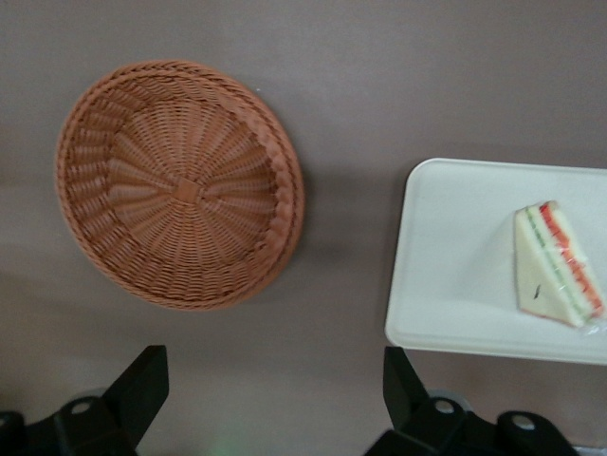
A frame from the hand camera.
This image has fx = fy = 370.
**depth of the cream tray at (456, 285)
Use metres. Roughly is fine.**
Around 0.49 m.

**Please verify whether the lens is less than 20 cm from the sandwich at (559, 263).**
No.

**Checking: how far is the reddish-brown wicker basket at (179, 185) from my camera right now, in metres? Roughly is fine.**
Around 0.46 m.

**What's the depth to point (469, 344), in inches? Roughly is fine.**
Around 20 in.

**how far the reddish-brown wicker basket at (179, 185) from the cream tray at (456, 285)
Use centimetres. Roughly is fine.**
Around 39 cm.

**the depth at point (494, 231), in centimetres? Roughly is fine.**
Around 47 cm.

